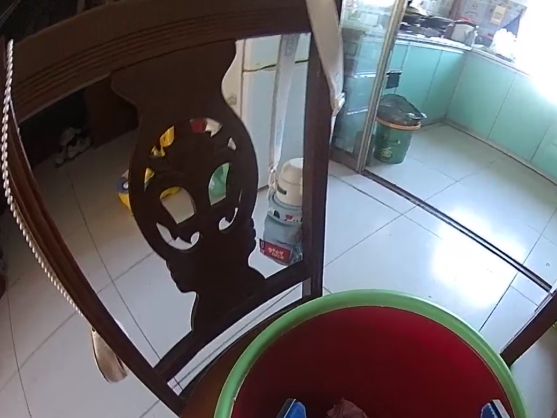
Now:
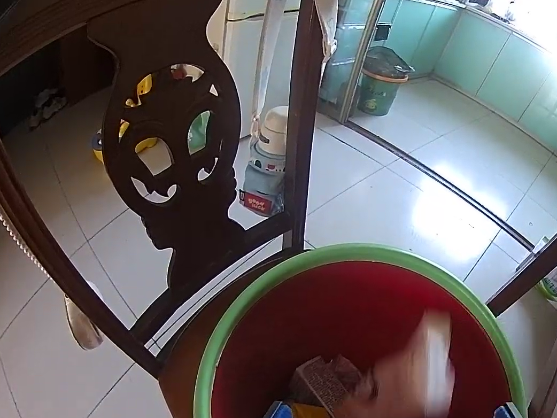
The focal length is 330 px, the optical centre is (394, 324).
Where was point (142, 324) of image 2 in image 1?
[166, 362]
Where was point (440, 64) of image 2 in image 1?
[451, 109]
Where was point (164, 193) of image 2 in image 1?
[187, 240]
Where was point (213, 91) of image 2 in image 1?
[231, 144]
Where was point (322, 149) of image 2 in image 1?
[340, 199]
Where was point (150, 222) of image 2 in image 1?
[174, 266]
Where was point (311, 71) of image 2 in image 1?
[322, 123]
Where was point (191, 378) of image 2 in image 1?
[210, 413]
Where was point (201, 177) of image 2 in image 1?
[222, 226]
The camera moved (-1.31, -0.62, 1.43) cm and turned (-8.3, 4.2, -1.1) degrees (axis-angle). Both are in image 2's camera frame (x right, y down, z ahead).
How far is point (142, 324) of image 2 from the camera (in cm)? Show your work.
Same point in image 1: (166, 362)
Lens distortion: too large to triangulate
Depth by eye ~ 34.6 cm
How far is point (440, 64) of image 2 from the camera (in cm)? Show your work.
Same point in image 1: (451, 109)
Lens distortion: too large to triangulate
Depth by eye ~ 208.5 cm
